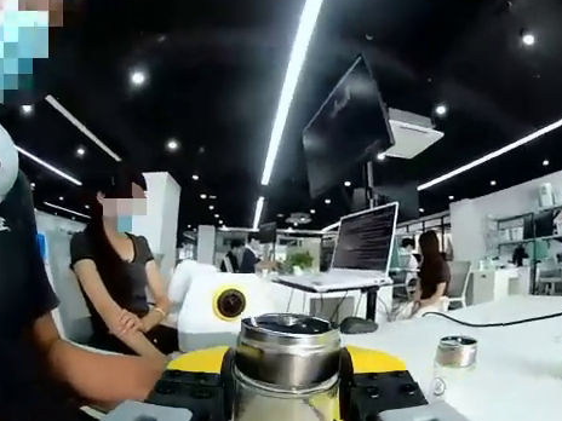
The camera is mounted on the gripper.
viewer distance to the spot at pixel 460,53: 181.9 cm
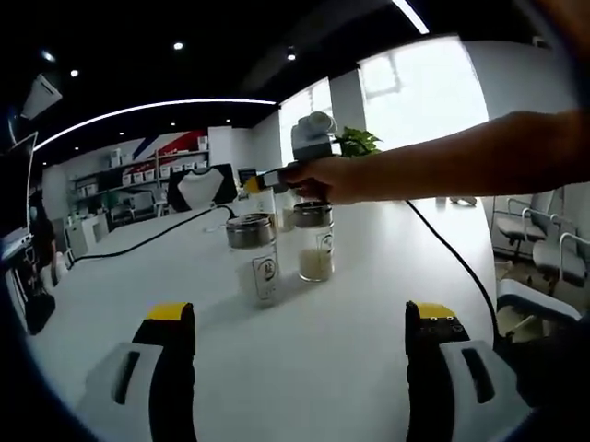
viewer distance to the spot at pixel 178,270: 25.8 cm
